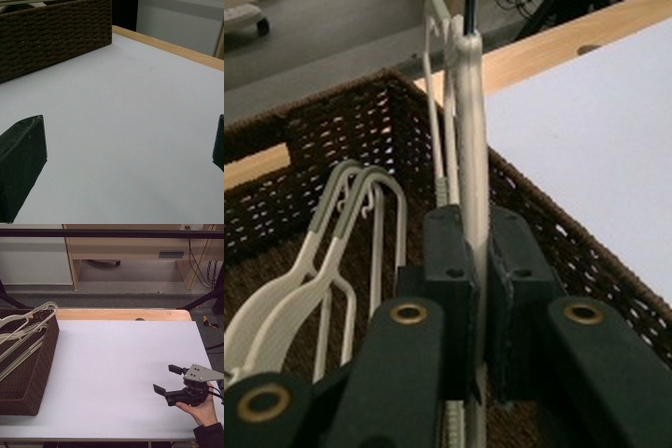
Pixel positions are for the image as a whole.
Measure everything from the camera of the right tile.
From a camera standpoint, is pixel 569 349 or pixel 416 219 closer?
pixel 569 349

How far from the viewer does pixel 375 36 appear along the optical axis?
1.72m

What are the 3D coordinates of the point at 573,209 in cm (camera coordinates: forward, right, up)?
(40.7, 11.2, 1.3)

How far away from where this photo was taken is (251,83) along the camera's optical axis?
148.9 centimetres

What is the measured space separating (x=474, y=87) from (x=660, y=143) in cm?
44.1

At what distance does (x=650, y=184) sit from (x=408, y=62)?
4.375ft

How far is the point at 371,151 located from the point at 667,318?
9.81 inches

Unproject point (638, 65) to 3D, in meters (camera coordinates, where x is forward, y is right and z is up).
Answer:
(0.566, 0.236, 0.199)

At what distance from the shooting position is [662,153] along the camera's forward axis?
46.2cm

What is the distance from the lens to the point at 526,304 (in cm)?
7.9

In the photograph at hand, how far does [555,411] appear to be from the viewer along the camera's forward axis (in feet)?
0.24

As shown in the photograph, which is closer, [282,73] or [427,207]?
[427,207]

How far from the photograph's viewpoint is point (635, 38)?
0.61 m

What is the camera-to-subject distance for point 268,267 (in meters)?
0.35

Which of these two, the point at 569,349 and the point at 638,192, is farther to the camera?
the point at 638,192

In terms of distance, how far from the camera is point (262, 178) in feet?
1.05

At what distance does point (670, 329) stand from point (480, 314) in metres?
0.16
